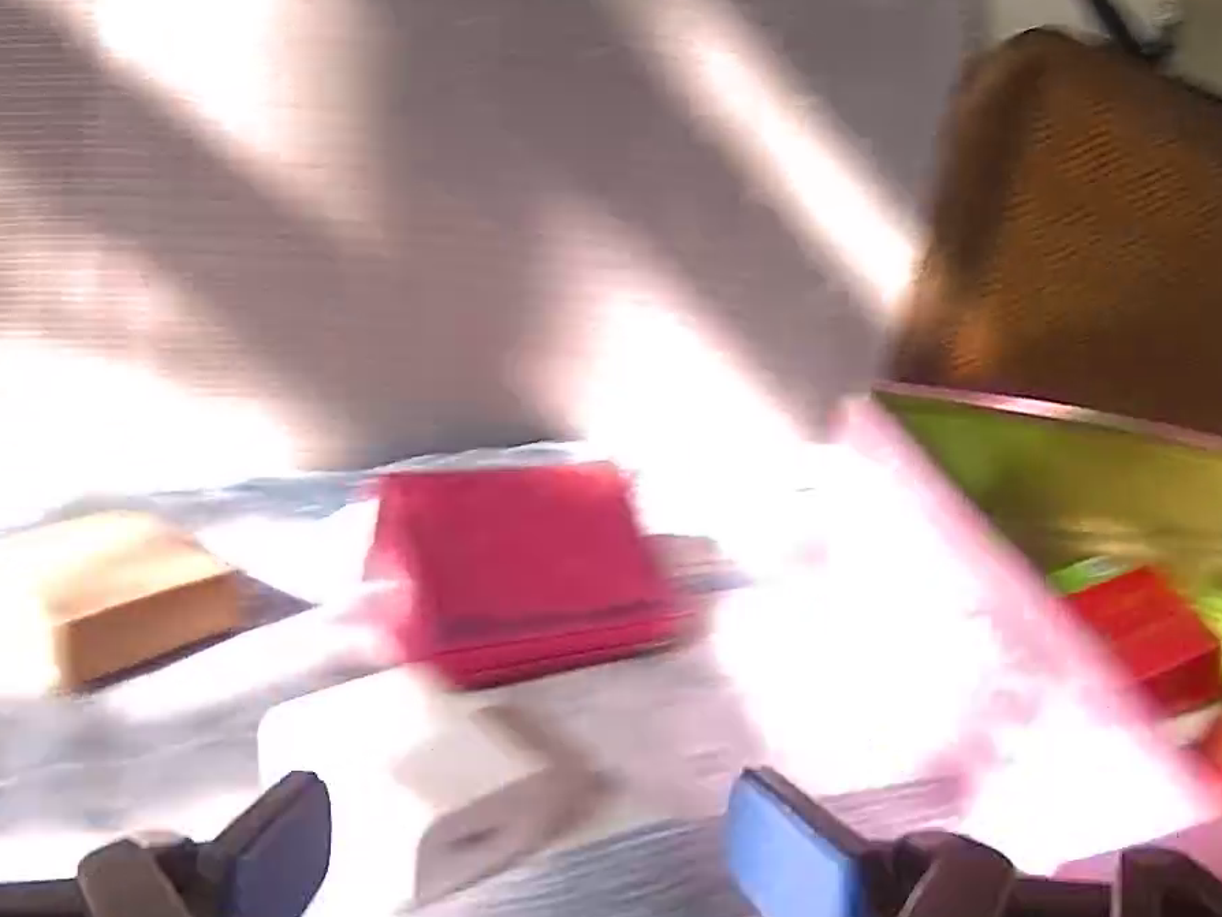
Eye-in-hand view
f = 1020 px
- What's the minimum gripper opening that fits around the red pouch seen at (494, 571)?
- 9.6 centimeters.
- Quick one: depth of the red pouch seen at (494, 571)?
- 30.9 centimeters.
